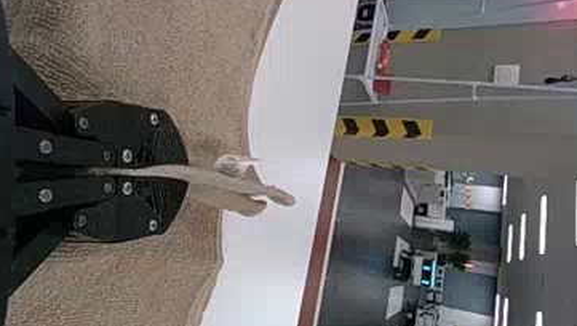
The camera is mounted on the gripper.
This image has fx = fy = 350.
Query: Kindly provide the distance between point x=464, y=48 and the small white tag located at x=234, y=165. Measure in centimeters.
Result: My estimate is 219.8 cm.
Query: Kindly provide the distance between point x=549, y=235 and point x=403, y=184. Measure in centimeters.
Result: My estimate is 311.0 cm.
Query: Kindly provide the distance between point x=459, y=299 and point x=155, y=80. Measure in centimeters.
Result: My estimate is 1337.9 cm.
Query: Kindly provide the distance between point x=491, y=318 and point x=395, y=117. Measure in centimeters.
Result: My estimate is 1171.2 cm.
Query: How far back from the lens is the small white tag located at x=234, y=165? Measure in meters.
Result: It's 0.248 m away.
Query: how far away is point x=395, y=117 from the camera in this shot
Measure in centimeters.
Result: Around 208.0 cm.
